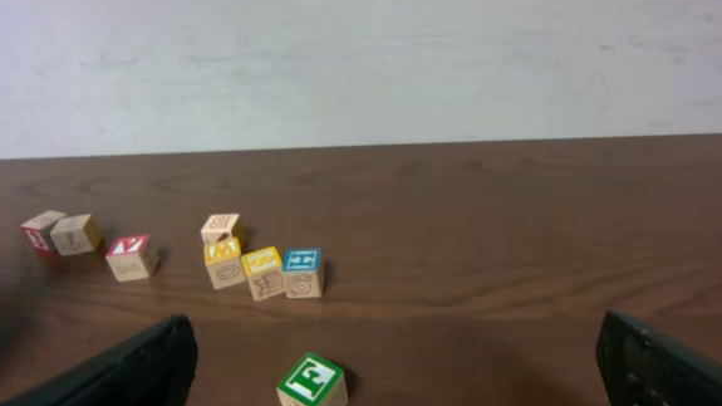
the wooden block at 222,252 aperture needed - 3 cm.
